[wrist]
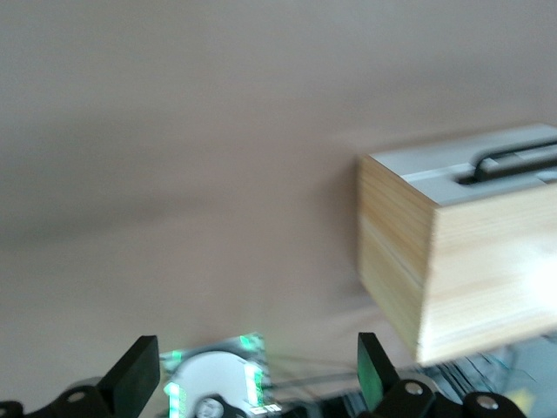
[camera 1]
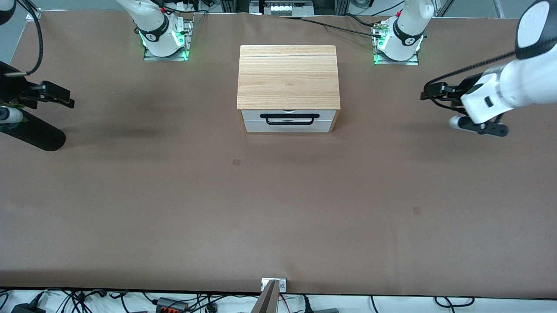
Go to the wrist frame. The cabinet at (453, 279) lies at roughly 16.3 inches from the camera.
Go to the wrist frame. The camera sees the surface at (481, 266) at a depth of 16.3 inches.
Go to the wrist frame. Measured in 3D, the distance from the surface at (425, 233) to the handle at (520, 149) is 7.7 inches.
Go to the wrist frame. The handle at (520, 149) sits 17.5 inches from the camera.
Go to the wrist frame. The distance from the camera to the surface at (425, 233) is 15.2 inches.
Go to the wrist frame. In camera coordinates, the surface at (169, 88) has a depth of 17.2 inches.
